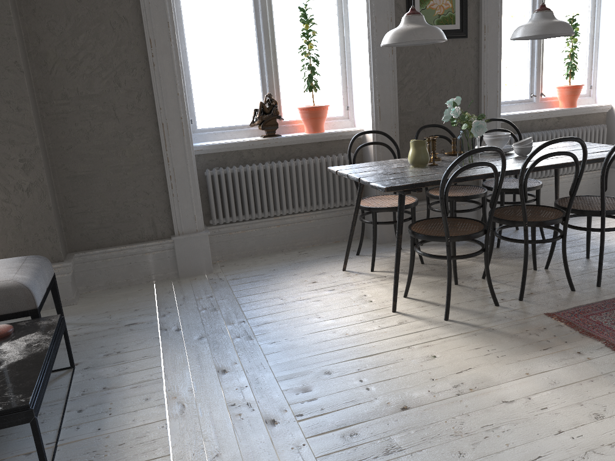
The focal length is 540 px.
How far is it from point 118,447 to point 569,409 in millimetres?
1713

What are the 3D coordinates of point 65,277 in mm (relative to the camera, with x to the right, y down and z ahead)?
(-1540, 301, 3503)

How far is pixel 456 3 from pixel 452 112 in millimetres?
1464

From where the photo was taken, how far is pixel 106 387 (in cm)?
250

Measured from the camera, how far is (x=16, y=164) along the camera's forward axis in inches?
130

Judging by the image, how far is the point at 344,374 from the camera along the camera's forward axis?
2413mm

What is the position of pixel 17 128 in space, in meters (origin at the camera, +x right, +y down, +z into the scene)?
(-1.71, -0.60, 3.26)

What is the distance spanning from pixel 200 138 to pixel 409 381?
2.59 metres

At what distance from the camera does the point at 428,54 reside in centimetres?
412

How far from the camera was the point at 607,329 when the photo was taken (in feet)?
8.52

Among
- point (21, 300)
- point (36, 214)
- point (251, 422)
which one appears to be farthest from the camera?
point (36, 214)

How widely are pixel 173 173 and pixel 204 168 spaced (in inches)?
13.4

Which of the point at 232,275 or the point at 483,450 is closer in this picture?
the point at 483,450

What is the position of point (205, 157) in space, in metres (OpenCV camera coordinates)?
(-0.75, -0.54, 4.02)

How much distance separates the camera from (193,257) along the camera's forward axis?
388cm

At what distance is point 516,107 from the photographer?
487 centimetres

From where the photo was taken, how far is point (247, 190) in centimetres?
417

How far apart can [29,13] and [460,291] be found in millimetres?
3085

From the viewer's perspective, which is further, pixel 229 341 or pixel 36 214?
pixel 36 214

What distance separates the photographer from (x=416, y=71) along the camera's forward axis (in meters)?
4.12

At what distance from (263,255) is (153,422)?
84.9 inches

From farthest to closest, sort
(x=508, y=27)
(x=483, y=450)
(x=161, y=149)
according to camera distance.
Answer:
(x=508, y=27) → (x=161, y=149) → (x=483, y=450)

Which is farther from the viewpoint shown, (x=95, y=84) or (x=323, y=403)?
(x=95, y=84)
